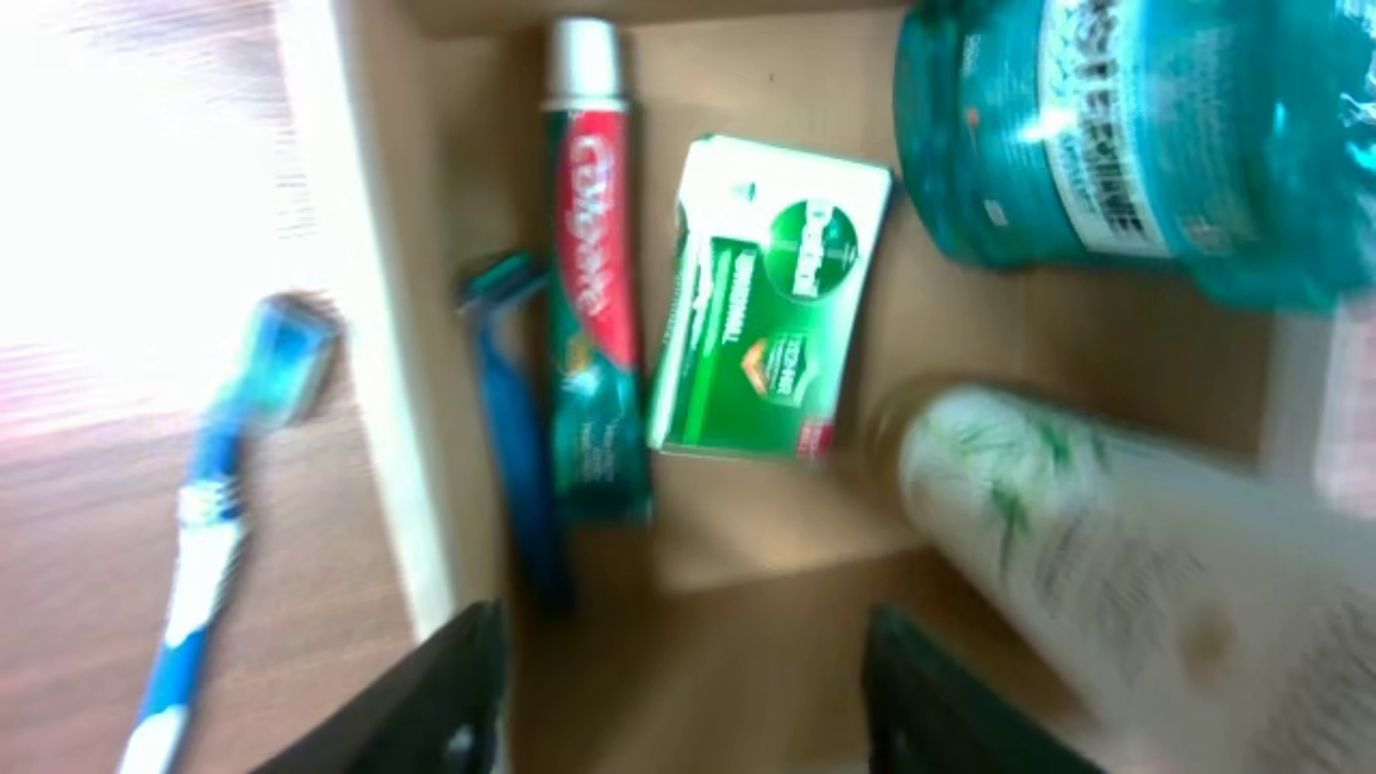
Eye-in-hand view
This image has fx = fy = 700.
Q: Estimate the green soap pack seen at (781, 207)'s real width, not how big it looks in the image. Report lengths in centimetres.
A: Roughly 5.1 centimetres.
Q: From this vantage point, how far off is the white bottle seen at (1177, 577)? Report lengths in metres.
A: Roughly 0.127 metres.
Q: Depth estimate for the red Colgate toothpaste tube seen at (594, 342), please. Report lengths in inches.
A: Roughly 7.9 inches.
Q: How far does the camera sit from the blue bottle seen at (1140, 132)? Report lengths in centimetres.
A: Roughly 12.6 centimetres.
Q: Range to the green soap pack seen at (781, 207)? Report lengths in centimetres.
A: Roughly 18.8 centimetres.
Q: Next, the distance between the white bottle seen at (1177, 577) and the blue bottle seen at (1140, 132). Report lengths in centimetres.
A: Roughly 8.2 centimetres.
